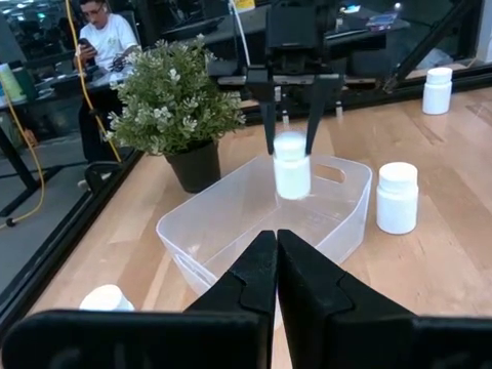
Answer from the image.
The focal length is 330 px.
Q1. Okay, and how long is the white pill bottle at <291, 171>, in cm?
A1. 7.8 cm

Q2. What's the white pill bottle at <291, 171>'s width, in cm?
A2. 3.9 cm

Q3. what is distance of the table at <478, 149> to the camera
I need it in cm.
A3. 45.7 cm

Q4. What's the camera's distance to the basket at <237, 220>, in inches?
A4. 16.6 in

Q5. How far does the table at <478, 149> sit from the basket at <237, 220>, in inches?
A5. 13.8 in

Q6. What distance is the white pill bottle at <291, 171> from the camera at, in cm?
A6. 36.4 cm

